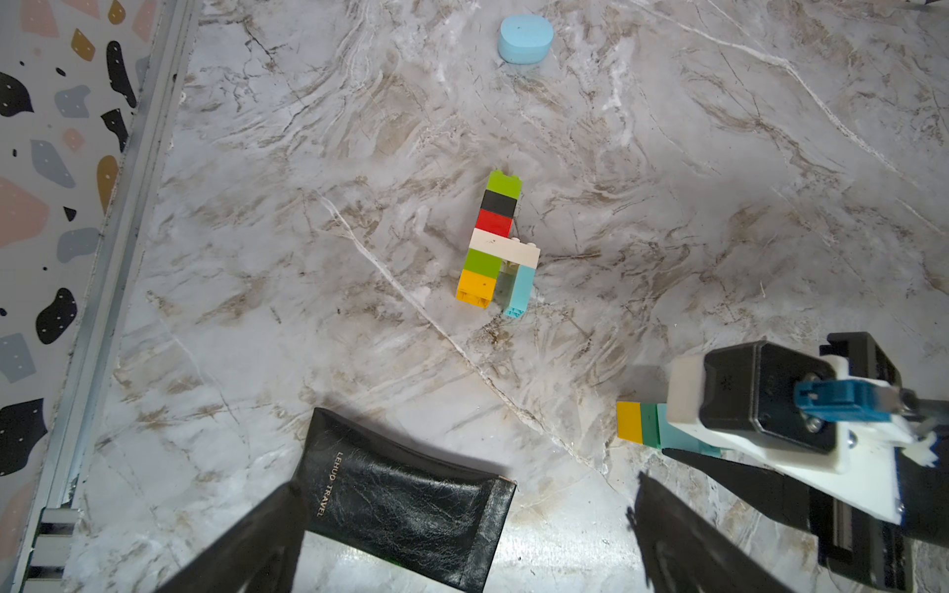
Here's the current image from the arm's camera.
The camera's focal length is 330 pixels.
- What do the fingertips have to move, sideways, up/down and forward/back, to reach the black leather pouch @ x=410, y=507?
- Should be 1.9 in left, 6.6 in down and 4.3 in forward.
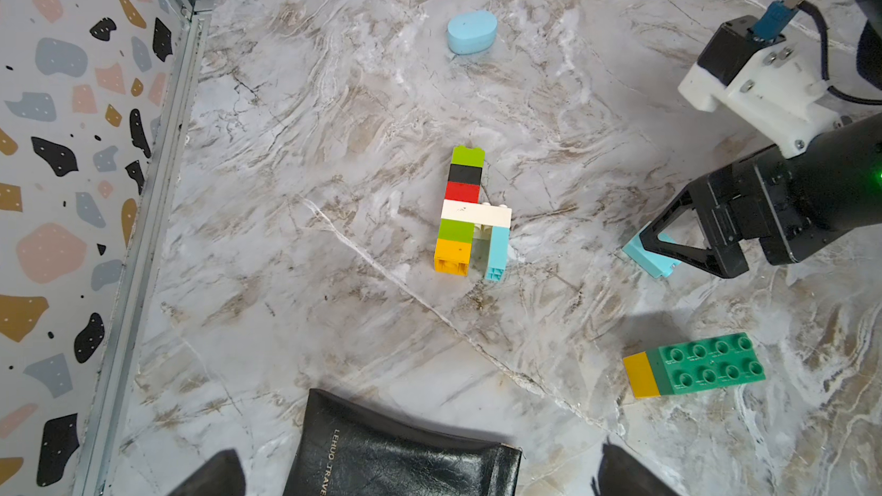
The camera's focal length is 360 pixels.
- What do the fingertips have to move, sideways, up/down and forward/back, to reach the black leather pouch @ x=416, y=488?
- Should be 0.1 in left, 7.1 in down and 4.4 in forward.
